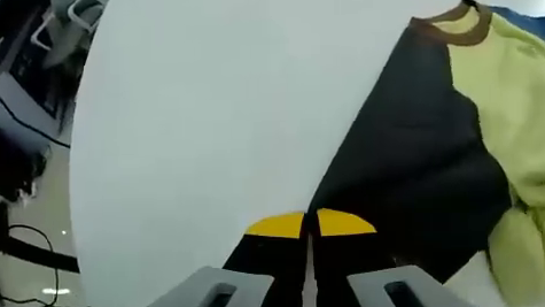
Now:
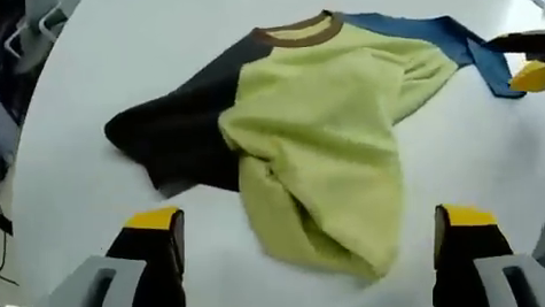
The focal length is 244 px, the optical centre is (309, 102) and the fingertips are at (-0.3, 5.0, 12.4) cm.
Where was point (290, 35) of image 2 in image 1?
[452, 27]
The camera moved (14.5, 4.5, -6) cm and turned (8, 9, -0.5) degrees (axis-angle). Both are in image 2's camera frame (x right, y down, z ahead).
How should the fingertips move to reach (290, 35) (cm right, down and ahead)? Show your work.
In image 1: (452, 27)
Lens distortion: too large to triangulate
Estimated depth ≈ 31.7 cm
Right of the camera ≈ -2.5 cm
Down from the camera ≈ -9.0 cm
From the fingertips = (right, down, depth) - fingertips = (-2.5, -9.0, 31.7) - (-0.3, 5.0, 12.4) = (-2.2, -14.0, 19.3) cm
Between the fingers? no
